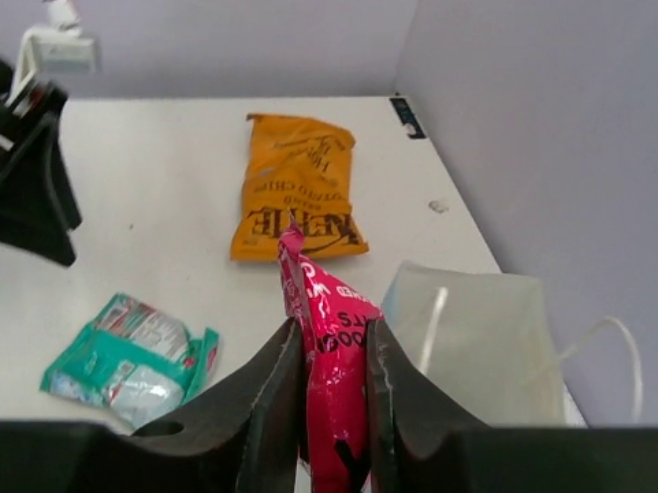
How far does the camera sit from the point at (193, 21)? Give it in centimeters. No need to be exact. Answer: 82 cm from the camera.
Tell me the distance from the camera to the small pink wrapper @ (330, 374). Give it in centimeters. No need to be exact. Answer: About 12 cm from the camera.
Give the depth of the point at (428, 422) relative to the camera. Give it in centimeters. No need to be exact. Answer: Maybe 8 cm.
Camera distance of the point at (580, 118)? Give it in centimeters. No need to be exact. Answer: Depth: 62 cm.
